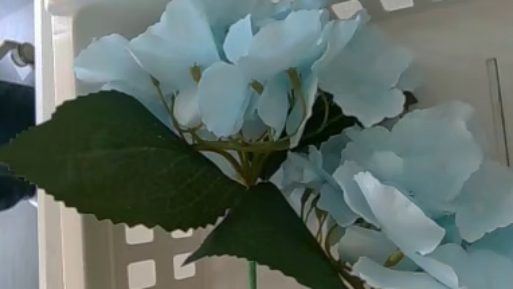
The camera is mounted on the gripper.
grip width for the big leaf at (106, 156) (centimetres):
5
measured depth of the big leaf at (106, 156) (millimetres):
221
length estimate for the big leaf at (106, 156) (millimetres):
80
